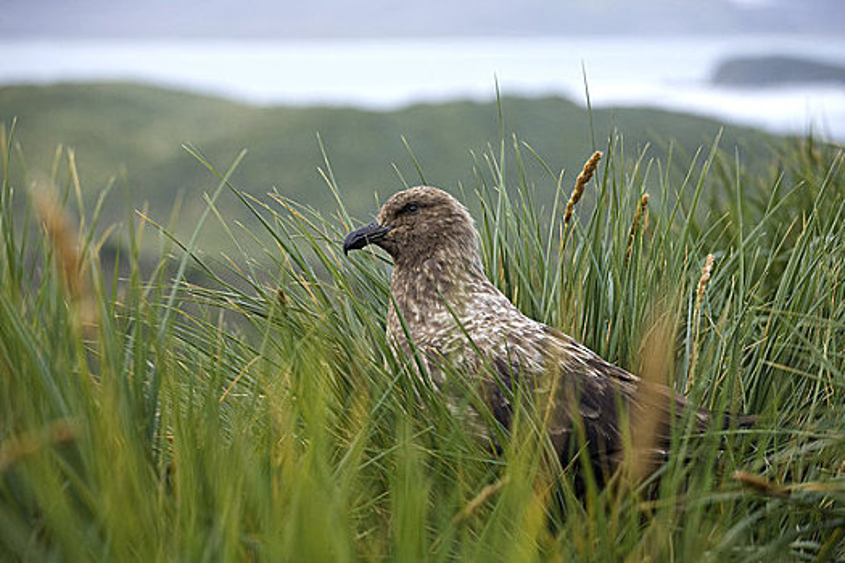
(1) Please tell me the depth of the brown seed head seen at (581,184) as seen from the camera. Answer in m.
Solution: 1.441 metres
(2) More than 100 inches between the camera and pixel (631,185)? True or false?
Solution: false
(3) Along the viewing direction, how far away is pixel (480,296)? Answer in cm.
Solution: 153.8 centimetres
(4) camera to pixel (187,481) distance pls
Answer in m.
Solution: 1.050 metres
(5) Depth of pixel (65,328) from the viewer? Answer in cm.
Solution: 112.9 centimetres
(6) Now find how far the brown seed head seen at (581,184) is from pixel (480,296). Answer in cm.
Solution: 19.1 centimetres
